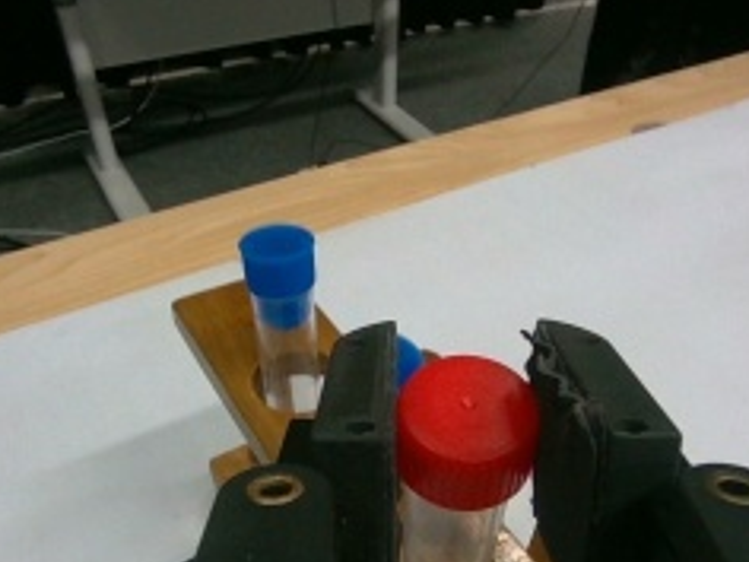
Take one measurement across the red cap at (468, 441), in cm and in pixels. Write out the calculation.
True size ≈ 2.1 cm
Edge pixels: (468, 357), (468, 509)
Size in pixels = 509 - 357 = 152 px
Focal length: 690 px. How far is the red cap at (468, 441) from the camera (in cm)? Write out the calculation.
Depth = focal length * true size / size in pixels = 690 * 2.1 / 152 = 9.5 cm
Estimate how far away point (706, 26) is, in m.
1.366
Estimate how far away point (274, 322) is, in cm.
15.7
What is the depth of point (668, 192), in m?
0.419
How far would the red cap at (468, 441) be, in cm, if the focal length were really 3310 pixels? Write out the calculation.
Depth = focal length * true size / size in pixels = 3310 * 2.1 / 152 = 45.7 cm
